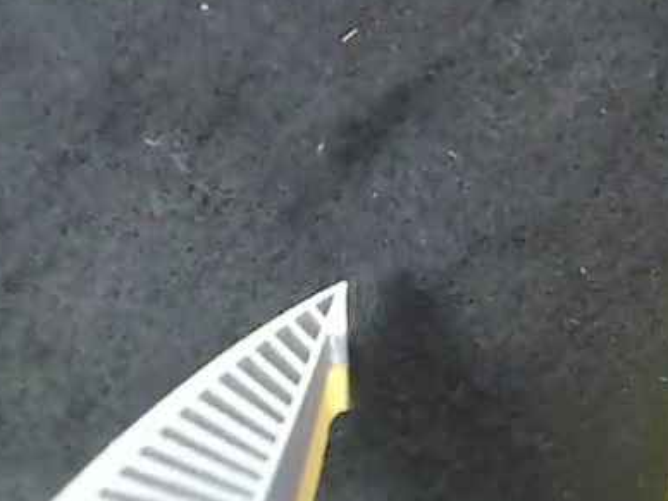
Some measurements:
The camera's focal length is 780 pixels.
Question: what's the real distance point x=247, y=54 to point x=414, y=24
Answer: 2.8 cm

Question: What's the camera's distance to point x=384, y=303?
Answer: 12.8 cm

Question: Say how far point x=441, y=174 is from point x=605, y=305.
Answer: 3.3 cm

